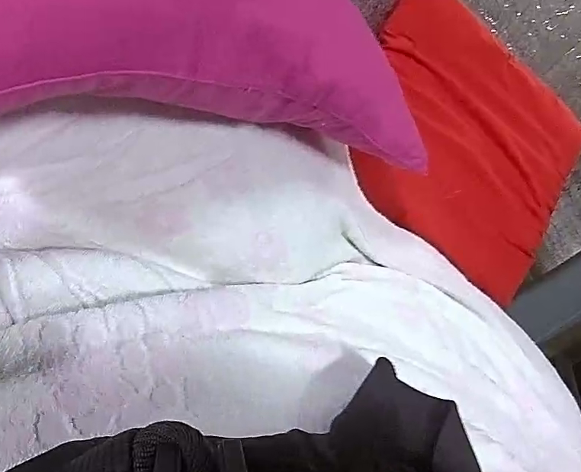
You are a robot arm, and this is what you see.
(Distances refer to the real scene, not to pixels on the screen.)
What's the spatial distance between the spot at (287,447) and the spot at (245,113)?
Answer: Approximately 193mm.
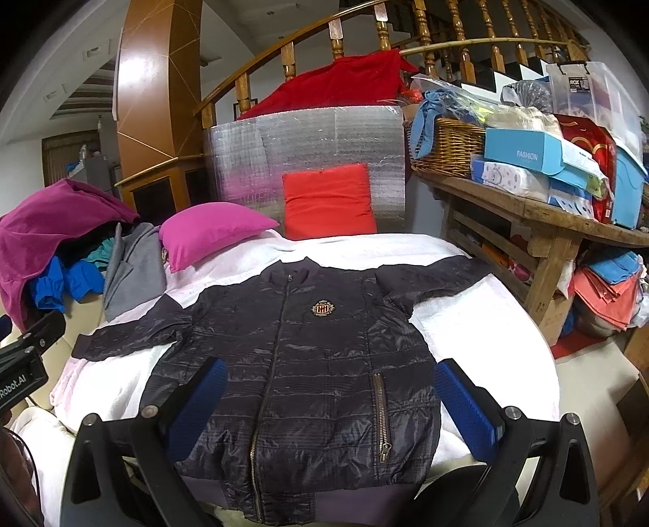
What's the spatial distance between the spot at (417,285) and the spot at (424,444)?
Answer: Approximately 314mm.
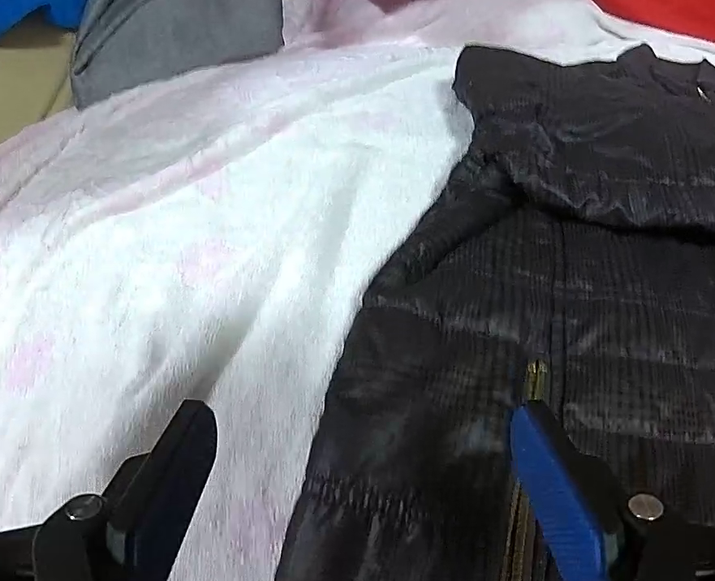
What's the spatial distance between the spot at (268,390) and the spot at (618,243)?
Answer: Approximately 194mm.
